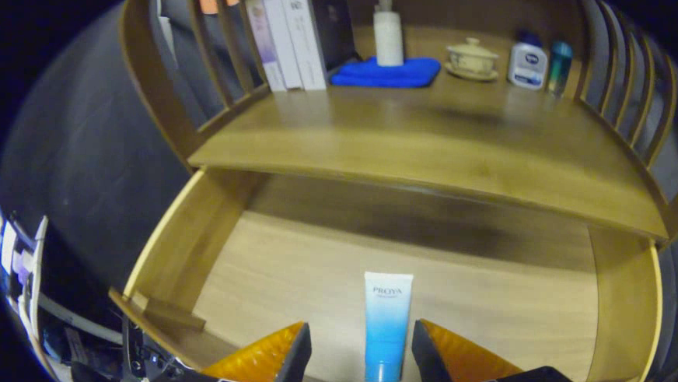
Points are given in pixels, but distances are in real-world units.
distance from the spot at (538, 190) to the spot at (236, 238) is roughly 0.336 metres
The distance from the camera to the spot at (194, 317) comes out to 0.223 metres.
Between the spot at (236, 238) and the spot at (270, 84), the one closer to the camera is the spot at (236, 238).
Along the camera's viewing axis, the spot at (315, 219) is 0.310 metres out.
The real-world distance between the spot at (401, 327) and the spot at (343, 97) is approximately 0.304 metres.
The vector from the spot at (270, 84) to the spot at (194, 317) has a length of 0.394 metres.
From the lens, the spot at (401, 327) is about 0.187 metres away.
